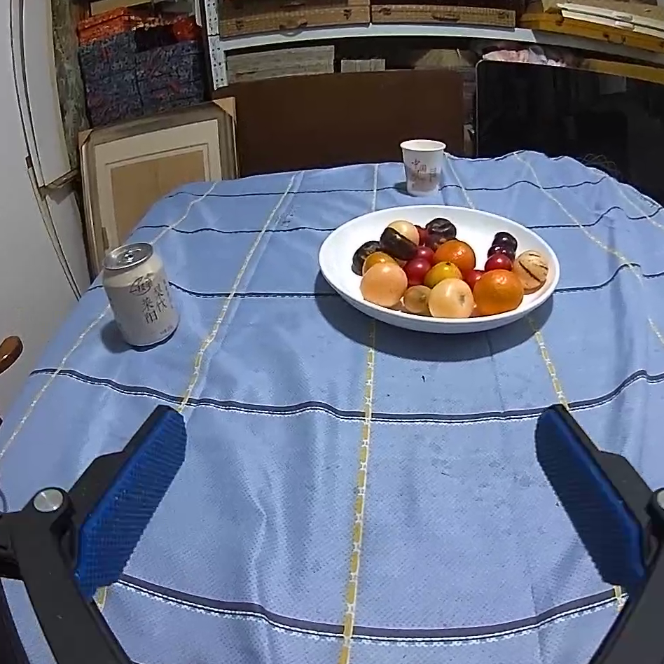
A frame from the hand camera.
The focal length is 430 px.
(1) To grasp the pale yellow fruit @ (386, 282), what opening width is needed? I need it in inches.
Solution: 1.6 in.
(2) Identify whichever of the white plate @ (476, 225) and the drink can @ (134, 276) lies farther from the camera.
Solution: The white plate.
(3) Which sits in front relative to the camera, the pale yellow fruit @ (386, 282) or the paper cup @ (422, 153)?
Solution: The pale yellow fruit.
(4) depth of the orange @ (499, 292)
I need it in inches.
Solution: 14.3 in.
